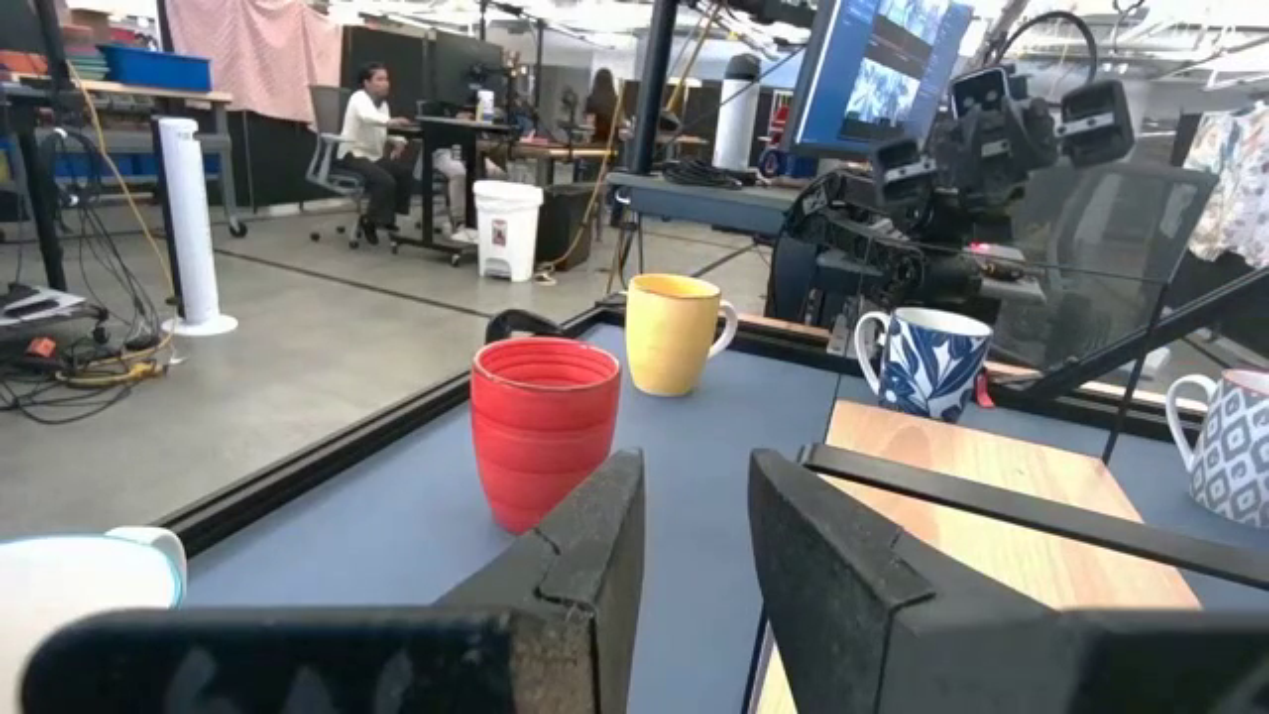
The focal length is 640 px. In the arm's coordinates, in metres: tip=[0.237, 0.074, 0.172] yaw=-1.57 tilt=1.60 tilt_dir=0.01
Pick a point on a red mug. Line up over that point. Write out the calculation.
Red mug: at (548, 403)
Going straight down, the gripper lands: below the picture
Error right in the picture ≈ -0.054 m
Error up in the picture ≈ 0.230 m
Picture right, in the arm's axes = (cos(yaw), sin(yaw)) = (cos(-1.57), sin(-1.57)) = (0.001, -1.000)
Picture up, in the arm's axes = (-sin(yaw), cos(yaw)) = (1.000, 0.001)
Move = error right × picture right + error up × picture up = -0.054 × (0.001, -1.000) + 0.230 × (1.000, 0.001) = (0.230, 0.054) m
New position = tip + move = (0.237, 0.074) + (0.230, 0.054) = (0.467, 0.128) m
Length of the move = √(0.230² + 0.054²) = 0.236 m
Already lined up (within 0.02 m)? 0.236 ≥ 0.02, so no
